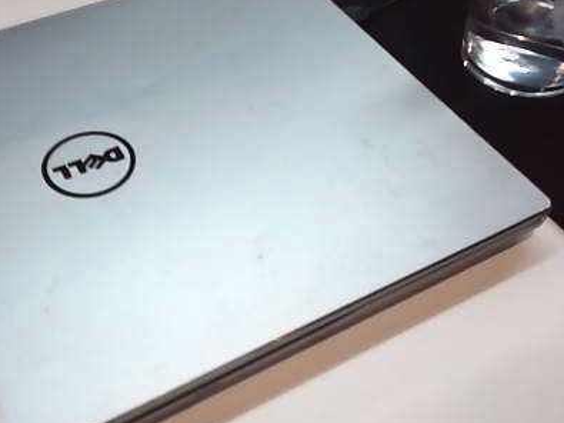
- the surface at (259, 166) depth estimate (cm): 28.3
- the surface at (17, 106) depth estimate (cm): 29.9
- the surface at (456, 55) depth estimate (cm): 36.9
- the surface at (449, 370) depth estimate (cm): 24.8
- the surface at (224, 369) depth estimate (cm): 22.2
